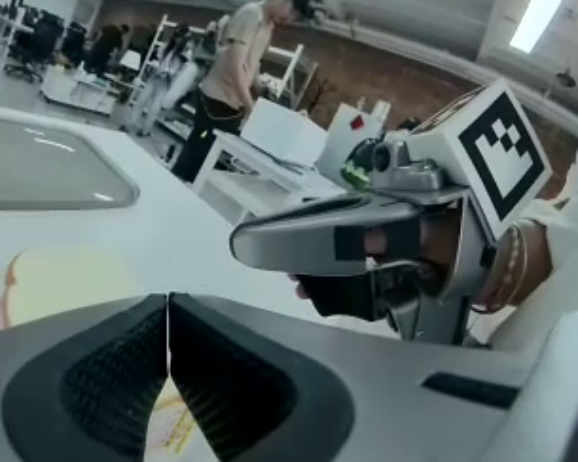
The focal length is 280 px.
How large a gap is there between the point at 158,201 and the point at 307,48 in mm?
4188

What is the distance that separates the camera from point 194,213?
46.1cm

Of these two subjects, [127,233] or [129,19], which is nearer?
[127,233]

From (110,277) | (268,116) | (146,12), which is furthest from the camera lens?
(146,12)

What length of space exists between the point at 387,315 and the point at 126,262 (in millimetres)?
233

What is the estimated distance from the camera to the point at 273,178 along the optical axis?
1.36 meters

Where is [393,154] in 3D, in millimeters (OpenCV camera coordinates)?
(74, -49, 205)

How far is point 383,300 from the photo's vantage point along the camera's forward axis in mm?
218

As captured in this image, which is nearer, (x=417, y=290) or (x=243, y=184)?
(x=417, y=290)

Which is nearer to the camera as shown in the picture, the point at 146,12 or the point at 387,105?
the point at 387,105

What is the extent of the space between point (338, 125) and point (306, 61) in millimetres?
1138

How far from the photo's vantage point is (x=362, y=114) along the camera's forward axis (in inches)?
124.59

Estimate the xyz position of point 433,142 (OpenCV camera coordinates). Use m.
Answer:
(0.094, -0.050, 0.186)

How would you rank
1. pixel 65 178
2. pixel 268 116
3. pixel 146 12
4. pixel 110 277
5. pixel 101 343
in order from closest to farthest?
pixel 101 343 → pixel 110 277 → pixel 65 178 → pixel 268 116 → pixel 146 12

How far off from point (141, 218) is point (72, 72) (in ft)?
12.01

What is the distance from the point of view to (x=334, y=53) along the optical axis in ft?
11.96

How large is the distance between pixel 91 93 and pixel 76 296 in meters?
3.85

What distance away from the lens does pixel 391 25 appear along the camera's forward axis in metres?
3.45

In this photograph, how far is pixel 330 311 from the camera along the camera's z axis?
0.731ft

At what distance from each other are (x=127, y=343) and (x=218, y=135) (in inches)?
59.82

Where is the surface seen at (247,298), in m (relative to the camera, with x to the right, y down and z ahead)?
(-0.046, 0.081, 0.355)

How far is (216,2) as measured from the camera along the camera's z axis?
376.5cm

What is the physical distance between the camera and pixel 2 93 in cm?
179.0
